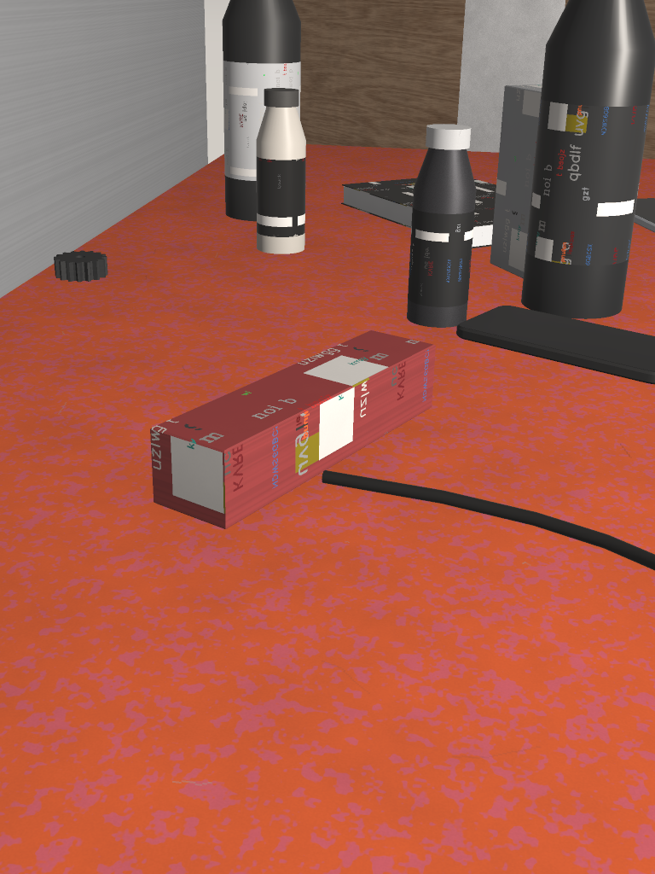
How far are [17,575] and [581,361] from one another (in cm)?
39.4

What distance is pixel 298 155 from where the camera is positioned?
0.916 metres

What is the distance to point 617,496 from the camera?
0.512m

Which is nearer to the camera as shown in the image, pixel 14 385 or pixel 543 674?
pixel 543 674

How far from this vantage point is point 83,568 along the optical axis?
0.440m

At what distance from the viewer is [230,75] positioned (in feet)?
3.353

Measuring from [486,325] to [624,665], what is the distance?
1.255 feet

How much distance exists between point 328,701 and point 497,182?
63.3 centimetres

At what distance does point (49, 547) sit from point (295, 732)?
0.161 m

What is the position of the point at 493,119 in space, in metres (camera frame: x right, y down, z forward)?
(0.359, -0.686, 2.299)

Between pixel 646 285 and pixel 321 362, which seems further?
pixel 646 285

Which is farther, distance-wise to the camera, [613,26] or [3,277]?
[3,277]

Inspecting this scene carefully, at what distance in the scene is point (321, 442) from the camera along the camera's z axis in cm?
52.1

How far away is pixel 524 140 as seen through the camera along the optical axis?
33.59 inches

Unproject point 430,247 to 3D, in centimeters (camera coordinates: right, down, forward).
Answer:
(7.1, -13.1, 73.3)

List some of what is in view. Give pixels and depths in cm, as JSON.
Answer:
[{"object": "bottle", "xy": [281, 175], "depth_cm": 91.5}]

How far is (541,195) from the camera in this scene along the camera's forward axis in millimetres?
766

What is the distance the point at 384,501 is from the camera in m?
0.502
